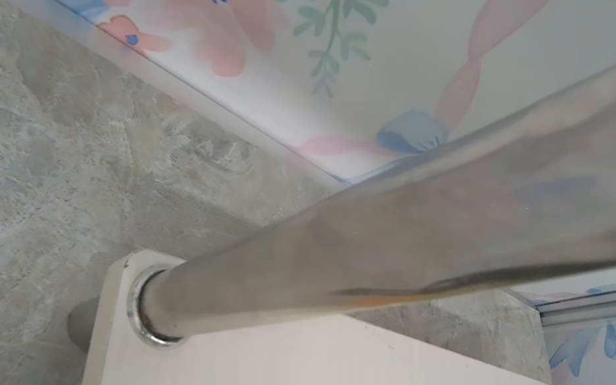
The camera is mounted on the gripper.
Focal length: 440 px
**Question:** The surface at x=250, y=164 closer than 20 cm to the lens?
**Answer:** no

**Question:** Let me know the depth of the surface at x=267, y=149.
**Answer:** 35.4 cm

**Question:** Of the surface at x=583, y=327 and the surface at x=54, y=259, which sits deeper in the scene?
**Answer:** the surface at x=583, y=327

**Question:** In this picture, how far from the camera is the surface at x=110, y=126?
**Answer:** 25.5 cm

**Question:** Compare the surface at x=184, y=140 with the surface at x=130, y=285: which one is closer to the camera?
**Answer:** the surface at x=130, y=285

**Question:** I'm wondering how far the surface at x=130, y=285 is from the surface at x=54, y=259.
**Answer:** 7.4 cm

